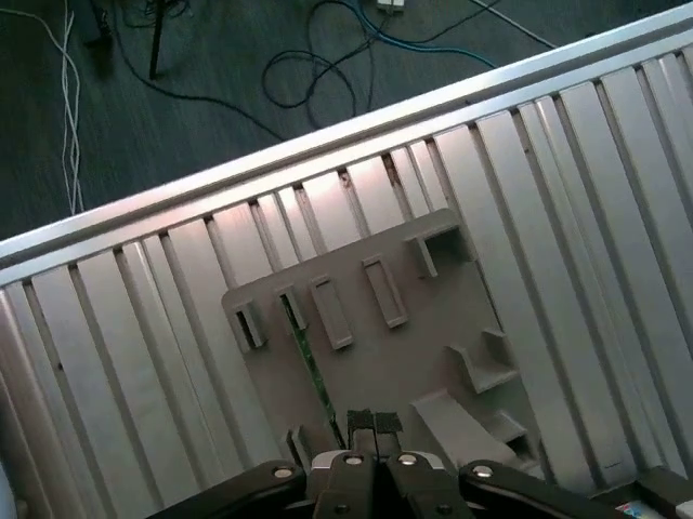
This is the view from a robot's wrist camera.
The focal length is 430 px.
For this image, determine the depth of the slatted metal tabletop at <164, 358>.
355mm or so.
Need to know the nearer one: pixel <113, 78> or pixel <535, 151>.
Pixel <535, 151> is nearer.
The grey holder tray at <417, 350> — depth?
It's roughly 356mm from the lens.
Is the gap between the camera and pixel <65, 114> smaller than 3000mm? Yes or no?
Yes
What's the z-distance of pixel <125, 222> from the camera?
I'd estimate 360mm.
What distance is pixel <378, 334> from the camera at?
Somewhere near 355mm.
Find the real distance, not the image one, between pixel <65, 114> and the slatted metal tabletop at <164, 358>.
Close to 1163mm.
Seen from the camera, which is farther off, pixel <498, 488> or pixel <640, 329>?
Pixel <640, 329> is farther.
